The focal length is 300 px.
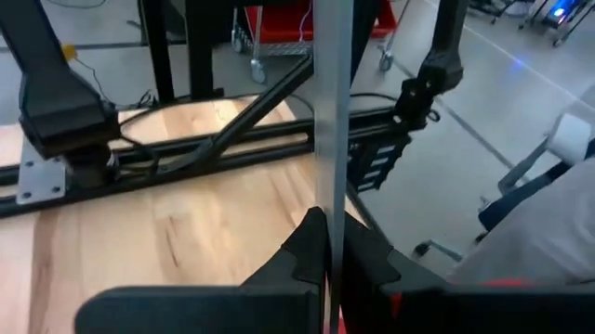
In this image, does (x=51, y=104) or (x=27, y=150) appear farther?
(x=27, y=150)

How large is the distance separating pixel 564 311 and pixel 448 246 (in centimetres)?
169.4

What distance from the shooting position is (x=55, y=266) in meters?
0.35

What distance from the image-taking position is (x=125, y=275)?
0.36m

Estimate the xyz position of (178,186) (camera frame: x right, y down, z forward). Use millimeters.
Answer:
(-183, 25, 454)

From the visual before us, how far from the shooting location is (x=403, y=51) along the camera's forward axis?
2781 millimetres

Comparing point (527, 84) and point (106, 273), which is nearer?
point (106, 273)

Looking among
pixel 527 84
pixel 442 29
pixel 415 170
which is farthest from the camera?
pixel 527 84

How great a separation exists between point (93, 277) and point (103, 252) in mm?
31

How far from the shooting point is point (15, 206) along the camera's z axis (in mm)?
371

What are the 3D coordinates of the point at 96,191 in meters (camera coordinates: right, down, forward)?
(-0.276, 0.029, 0.404)

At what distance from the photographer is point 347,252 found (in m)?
0.08

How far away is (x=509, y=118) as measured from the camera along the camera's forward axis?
8.169ft

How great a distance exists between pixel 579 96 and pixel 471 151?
6.628ft

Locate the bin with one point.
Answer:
(332, 199)

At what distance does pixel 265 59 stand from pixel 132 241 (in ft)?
6.04

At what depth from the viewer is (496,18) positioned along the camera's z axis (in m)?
4.11

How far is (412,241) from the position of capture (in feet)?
4.93
